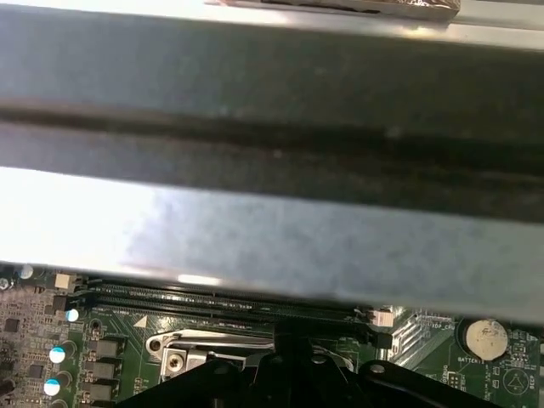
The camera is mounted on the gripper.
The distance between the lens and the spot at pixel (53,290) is 7 inches.
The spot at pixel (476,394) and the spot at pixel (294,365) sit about 5 inches from each other.
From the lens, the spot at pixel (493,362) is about 7 inches away.
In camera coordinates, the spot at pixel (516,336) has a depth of 7 inches.
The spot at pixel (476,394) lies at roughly 7 inches from the camera.
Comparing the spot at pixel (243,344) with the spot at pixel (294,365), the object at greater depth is the spot at pixel (243,344).
